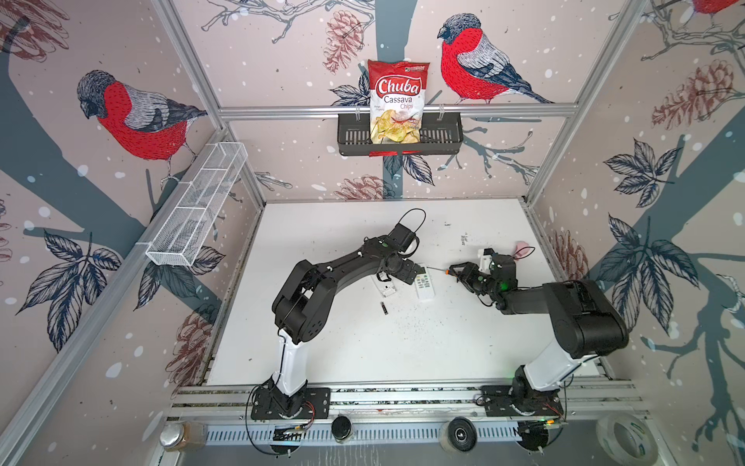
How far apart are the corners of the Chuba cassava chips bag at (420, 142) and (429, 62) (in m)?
0.23
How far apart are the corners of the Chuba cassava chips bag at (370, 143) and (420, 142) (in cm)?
16.1
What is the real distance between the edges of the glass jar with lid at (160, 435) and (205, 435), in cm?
11.1
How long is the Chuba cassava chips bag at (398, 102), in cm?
23.3
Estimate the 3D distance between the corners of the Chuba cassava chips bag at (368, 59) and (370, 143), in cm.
23.8
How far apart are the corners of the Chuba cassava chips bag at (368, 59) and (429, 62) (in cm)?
18.3
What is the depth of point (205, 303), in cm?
90.3
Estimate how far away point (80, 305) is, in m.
0.54
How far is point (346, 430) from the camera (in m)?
0.62
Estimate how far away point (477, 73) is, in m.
0.90
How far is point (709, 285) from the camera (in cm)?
58.3
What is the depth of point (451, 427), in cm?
60.9
